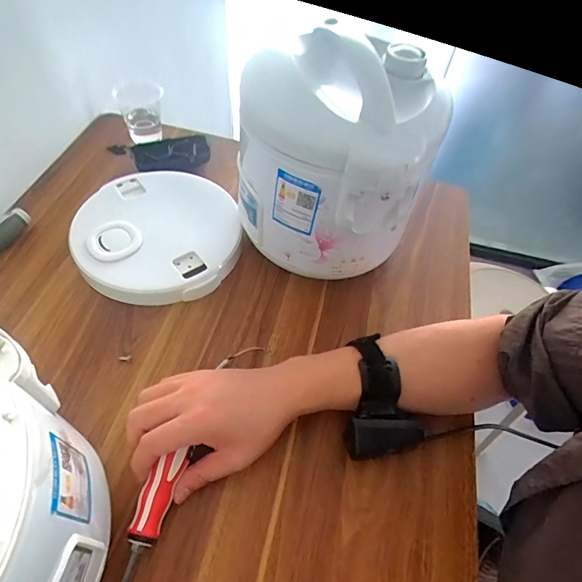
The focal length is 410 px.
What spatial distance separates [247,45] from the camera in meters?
0.697

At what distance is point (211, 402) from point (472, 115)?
84.7 cm

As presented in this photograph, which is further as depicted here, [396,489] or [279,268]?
[279,268]

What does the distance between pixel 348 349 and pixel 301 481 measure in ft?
0.421

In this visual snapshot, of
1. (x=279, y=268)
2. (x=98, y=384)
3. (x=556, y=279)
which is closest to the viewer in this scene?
(x=98, y=384)

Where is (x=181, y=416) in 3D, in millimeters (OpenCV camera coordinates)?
(-88, 100, 329)

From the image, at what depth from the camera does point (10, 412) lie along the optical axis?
0.214 m

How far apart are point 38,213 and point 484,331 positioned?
555 mm

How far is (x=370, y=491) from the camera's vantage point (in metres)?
0.375

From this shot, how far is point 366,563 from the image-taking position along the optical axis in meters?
0.344

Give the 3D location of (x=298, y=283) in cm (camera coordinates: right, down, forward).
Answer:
(0.9, -0.9, 49.6)

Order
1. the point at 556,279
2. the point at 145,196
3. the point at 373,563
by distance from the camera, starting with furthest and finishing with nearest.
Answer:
the point at 556,279
the point at 145,196
the point at 373,563

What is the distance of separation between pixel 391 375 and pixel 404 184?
17.8 cm

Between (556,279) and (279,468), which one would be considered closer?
(279,468)

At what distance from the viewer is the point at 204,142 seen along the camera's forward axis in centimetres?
63.9

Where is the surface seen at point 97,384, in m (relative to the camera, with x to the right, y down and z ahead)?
(-0.195, 0.094, 0.415)

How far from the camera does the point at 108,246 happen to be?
0.485 meters

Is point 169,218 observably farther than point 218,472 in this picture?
Yes

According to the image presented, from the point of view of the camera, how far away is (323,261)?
45.6 cm

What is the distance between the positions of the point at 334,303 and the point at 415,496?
8.39 inches

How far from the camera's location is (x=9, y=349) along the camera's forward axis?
0.775 ft

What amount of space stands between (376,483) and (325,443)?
0.188 ft

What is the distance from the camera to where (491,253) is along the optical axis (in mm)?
1603
